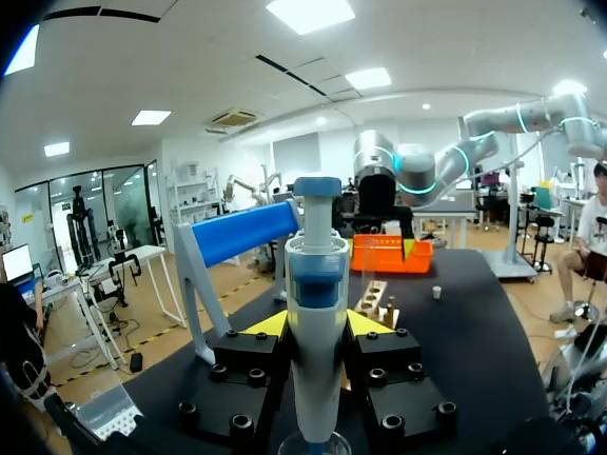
Operator: Please compare point [285, 389] and point [330, 142] and say which is nearer to the camera. Use a full sentence.
Robot: When point [285, 389] and point [330, 142] are compared by distance to the camera, the closer is point [285, 389].
Operator: Please compare point [231, 278] and point [133, 310] and say which is nearer to the camera. Use a full sentence.
Robot: When point [231, 278] and point [133, 310] are compared by distance to the camera, the closer is point [133, 310].
Operator: Please compare point [176, 347] and point [219, 81] and say which is nearer to the camera. Use a full sentence.
Robot: When point [176, 347] and point [219, 81] are compared by distance to the camera, the closer is point [176, 347].
Operator: Camera distance of point [163, 250] (m)? A rough figure will do. Tell me briefly.
Robot: The photo places point [163, 250] at a depth of 1.6 metres.
Operator: Based on this photo, what's the distance between point [163, 250] and point [330, 142] (m)? A rough figure will do. Tell me briefly.
Robot: The 3D distance between point [163, 250] and point [330, 142] comes to 5.1 metres.
Operator: Please give distance of point [133, 310] from point [219, 81]. (Unit: m) A rough figure will do. Tell me briefly.
Robot: Straight-line distance, point [133, 310] to point [219, 81]: 3.0 metres.
Operator: Give me the direct distance from point [231, 278] to point [285, 389]. (Unit: m) A rough figure will do. Use a full sentence.
Robot: The real-world distance between point [231, 278] and point [285, 389] is approximately 2.7 metres.
